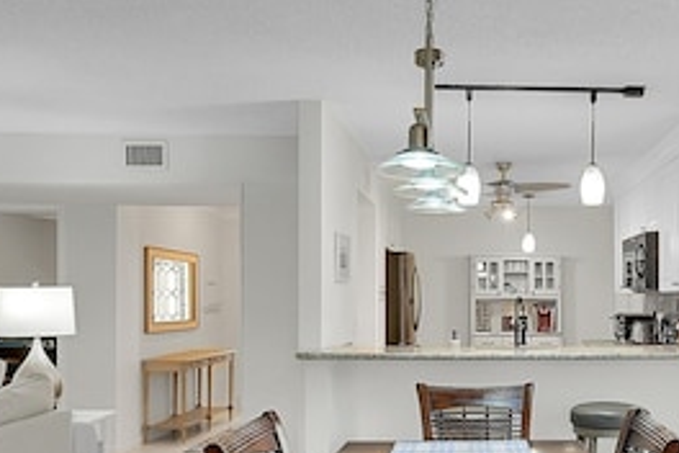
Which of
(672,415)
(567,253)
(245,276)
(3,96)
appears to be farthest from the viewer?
(567,253)

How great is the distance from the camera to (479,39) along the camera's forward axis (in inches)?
137

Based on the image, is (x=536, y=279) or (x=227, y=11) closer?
(x=227, y=11)

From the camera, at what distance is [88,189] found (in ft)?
20.2

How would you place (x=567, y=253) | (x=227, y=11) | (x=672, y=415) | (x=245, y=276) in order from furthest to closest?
(x=567, y=253) → (x=245, y=276) → (x=672, y=415) → (x=227, y=11)

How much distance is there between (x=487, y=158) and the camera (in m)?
6.40

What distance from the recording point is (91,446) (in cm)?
453

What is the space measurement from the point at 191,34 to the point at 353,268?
2.13 meters

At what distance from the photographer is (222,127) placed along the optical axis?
18.3 feet

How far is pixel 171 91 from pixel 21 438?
194cm

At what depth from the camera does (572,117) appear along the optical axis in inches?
192

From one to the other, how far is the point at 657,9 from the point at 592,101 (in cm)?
140

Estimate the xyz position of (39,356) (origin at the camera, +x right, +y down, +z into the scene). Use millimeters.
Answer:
(-1613, 741, 4852)

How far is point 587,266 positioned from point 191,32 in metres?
6.29

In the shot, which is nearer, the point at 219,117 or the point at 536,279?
the point at 219,117

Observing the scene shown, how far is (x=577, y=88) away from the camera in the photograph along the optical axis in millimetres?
4168

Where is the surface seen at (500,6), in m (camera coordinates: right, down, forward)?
(0.62, -0.83, 3.09)

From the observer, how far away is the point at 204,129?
18.7 feet

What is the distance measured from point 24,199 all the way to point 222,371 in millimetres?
3989

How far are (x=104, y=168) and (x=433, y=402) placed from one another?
3.51m

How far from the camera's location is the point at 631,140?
5412 millimetres

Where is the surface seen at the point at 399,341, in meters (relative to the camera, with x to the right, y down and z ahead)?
(0.59, 1.08, 7.57)
